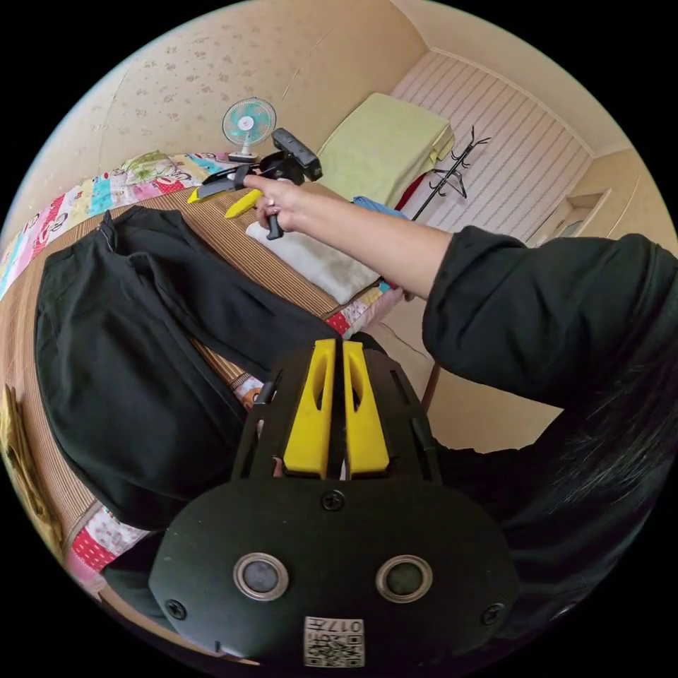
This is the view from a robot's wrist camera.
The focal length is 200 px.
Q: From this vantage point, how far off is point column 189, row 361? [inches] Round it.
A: around 9 inches
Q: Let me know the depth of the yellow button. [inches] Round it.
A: not in view
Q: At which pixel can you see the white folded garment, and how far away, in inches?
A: column 313, row 256, 17 inches
